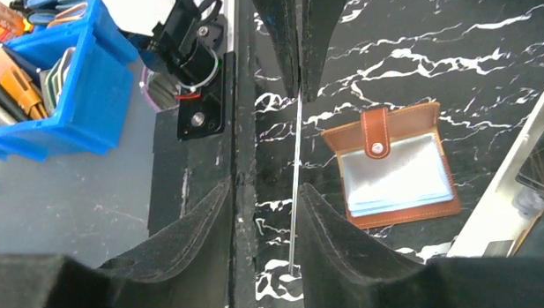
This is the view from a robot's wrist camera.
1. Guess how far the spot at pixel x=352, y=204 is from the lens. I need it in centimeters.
Close to 37.8 centimeters.
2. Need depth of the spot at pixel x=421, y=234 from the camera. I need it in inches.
Somewhere near 14.1 inches.
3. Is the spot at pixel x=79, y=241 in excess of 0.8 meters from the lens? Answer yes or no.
No
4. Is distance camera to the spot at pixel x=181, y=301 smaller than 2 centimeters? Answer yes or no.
No
